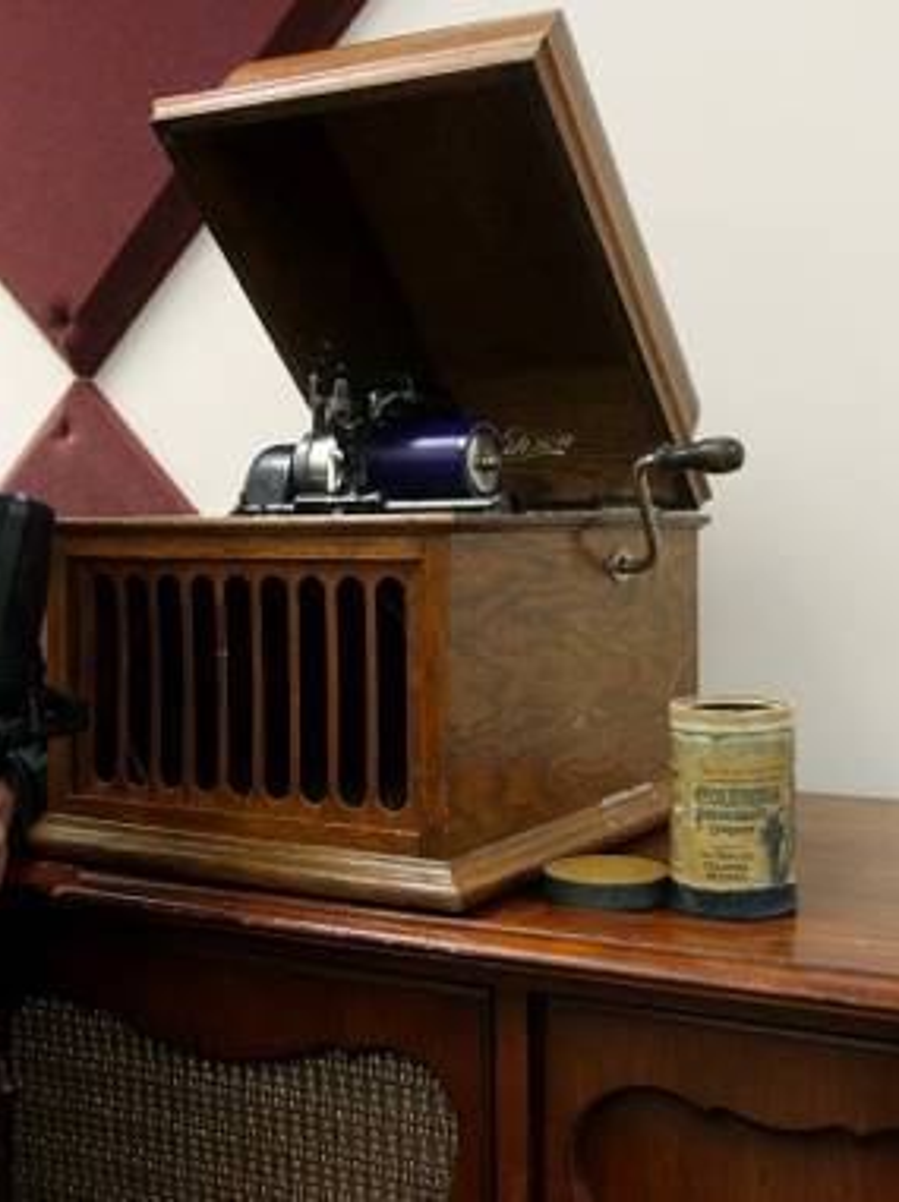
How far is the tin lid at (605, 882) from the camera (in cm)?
84.2
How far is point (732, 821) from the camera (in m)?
0.801
